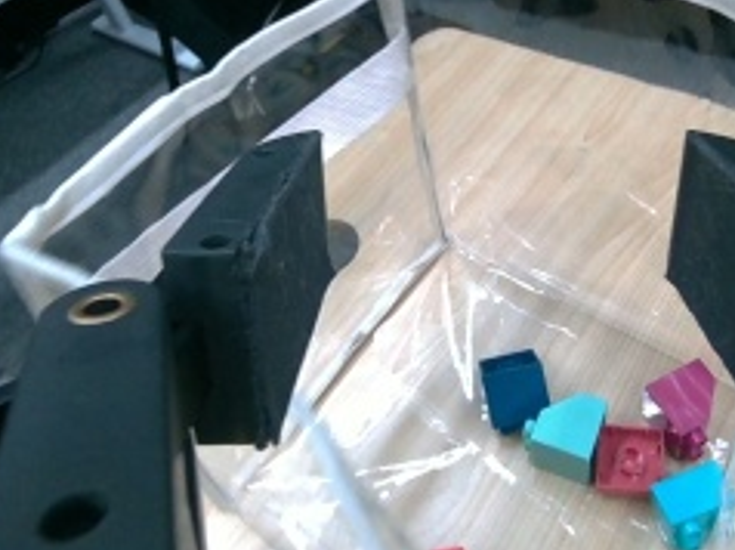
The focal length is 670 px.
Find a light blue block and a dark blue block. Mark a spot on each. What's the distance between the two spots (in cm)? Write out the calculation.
Light blue block: pixel (560, 434), depth: about 31.7 cm
Dark blue block: pixel (514, 387), depth: about 34.2 cm
Offset across the image: about 2.5 cm
Depth offset = 34.2 - 31.7 = 2.5 cm
Straight-line distance = sqrt(offset across the image^2 + depth offset^2) = sqrt(2.5^2 + 2.5^2) = 3.5 cm
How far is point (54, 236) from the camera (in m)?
0.20
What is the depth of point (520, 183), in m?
0.47
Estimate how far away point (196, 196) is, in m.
0.26
